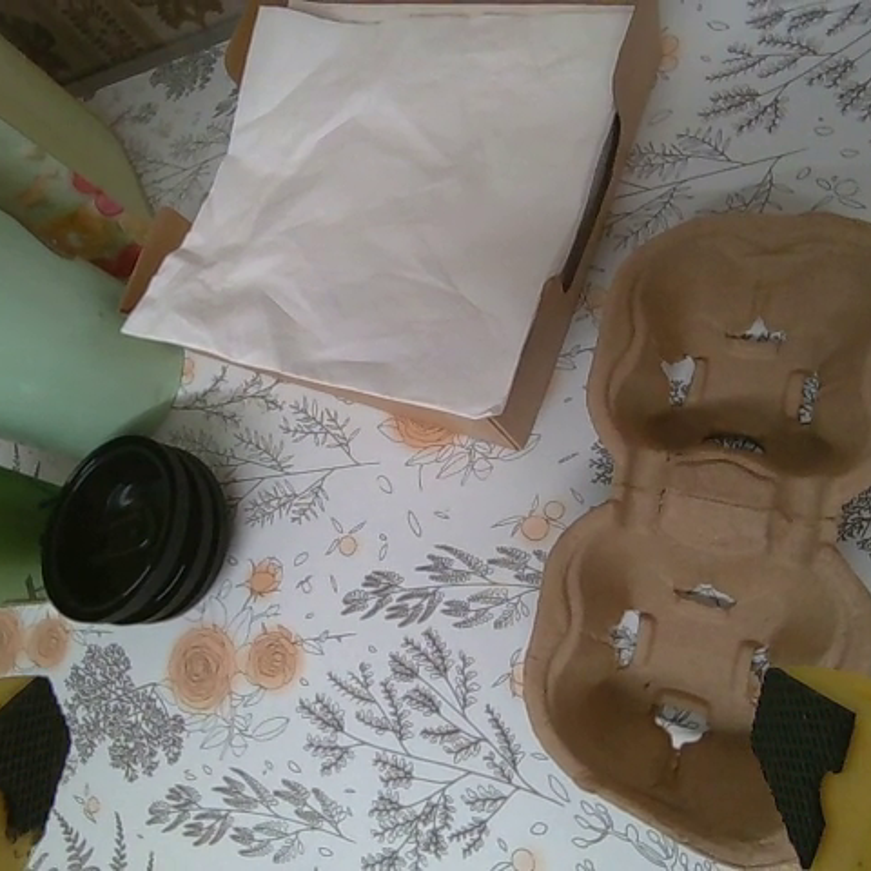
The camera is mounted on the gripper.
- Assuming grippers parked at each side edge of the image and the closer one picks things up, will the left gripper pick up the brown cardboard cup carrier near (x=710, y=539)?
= no
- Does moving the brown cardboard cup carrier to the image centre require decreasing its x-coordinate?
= yes
